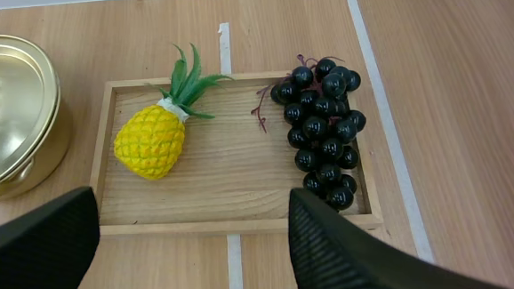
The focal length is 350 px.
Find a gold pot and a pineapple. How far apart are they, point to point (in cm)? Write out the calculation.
Gold pot: pixel (9, 141), depth ~ 29.5 cm
Pineapple: pixel (149, 141), depth ~ 29.2 cm
Offset across the image ~ 12.3 cm
Depth offset = 29.5 - 29.2 = 0.3 cm
Straight-line distance = sqrt(offset across the image**2 + depth offset**2) = sqrt(12.3**2 + 0.3**2) = 12.3 cm
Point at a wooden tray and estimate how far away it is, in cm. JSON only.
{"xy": [234, 174], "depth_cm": 33.2}
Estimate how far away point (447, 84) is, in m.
0.369
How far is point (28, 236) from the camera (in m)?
0.078
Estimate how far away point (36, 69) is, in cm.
33.2
